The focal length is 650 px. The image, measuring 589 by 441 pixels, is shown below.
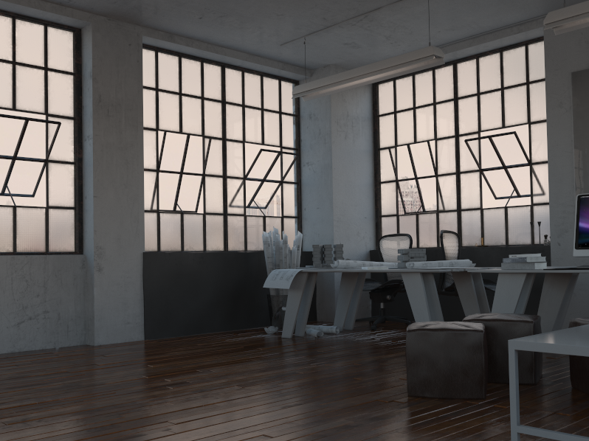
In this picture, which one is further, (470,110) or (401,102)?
(401,102)

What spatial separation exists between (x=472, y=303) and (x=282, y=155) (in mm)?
3190

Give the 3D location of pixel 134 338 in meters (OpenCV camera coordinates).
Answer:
(-1.62, 1.20, 6.60)

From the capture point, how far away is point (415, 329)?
3748 mm

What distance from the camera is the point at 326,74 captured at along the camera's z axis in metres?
8.37

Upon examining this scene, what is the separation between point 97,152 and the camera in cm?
645

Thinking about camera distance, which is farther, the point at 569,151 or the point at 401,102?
the point at 401,102

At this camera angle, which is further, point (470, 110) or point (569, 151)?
point (470, 110)

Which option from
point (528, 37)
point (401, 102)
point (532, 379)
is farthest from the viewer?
point (401, 102)

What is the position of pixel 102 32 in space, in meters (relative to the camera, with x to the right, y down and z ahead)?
(-1.91, -1.88, 6.56)

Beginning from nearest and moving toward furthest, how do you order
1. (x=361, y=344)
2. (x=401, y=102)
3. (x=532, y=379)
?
(x=532, y=379) < (x=361, y=344) < (x=401, y=102)

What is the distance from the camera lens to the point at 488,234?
7.58m

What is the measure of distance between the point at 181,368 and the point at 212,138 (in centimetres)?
351

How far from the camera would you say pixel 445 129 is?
26.4ft

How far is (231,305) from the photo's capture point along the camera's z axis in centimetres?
745

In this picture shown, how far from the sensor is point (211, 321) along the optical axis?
7.24 meters

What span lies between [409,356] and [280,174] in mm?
4872

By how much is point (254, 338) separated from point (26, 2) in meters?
3.85

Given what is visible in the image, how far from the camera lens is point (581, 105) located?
652 centimetres

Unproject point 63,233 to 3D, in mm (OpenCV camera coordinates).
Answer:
(-2274, 128, 6420)

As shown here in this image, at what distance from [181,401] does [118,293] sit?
3002 millimetres

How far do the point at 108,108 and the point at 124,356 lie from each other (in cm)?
253

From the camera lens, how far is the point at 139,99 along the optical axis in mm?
6805
